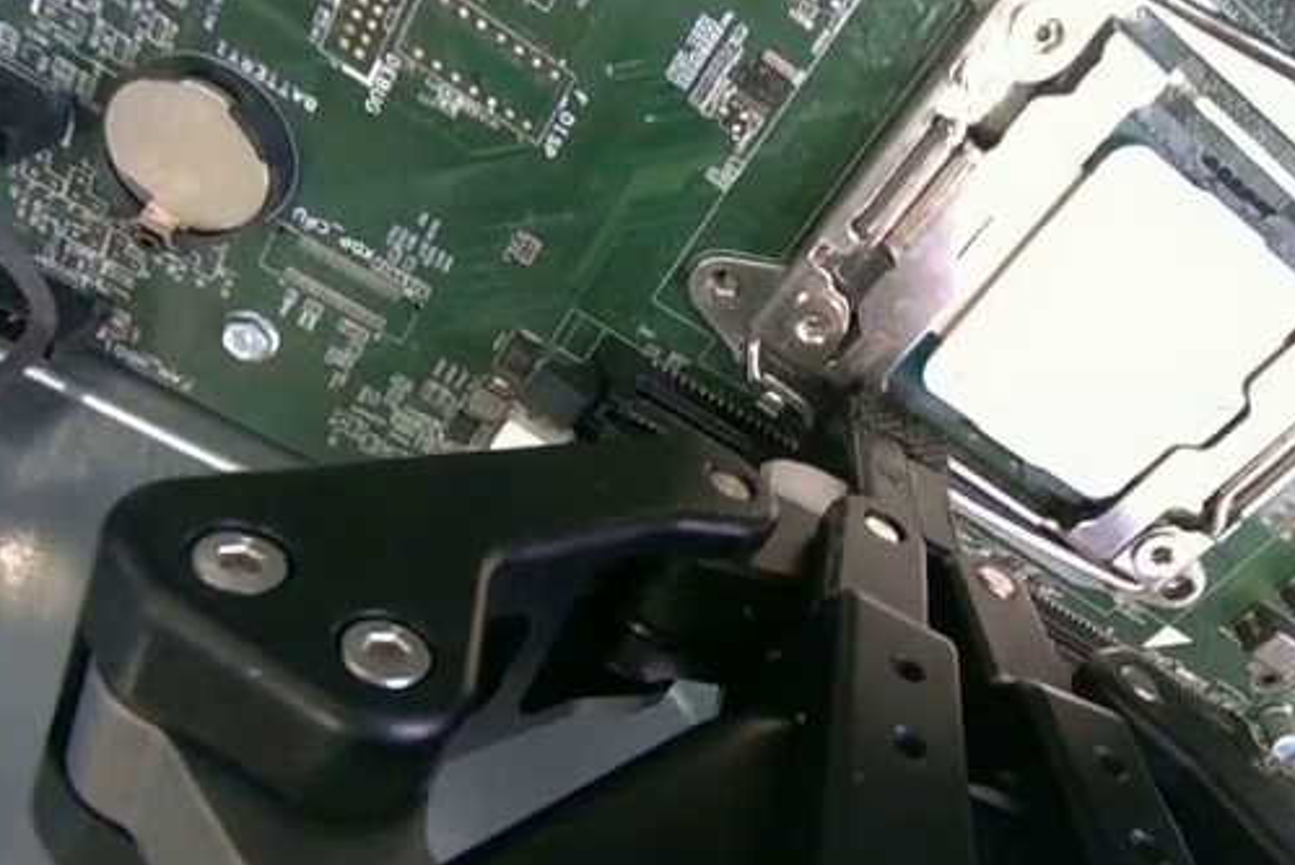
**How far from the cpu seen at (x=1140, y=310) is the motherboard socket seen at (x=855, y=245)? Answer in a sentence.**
Taking depth into account, the motherboard socket seen at (x=855, y=245) and the cpu seen at (x=1140, y=310) are 0.040 m apart.

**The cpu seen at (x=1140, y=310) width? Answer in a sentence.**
The span of the cpu seen at (x=1140, y=310) from edge to edge is 0.044 m.

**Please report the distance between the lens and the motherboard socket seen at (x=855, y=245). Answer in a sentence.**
The depth at the motherboard socket seen at (x=855, y=245) is 0.139 m.

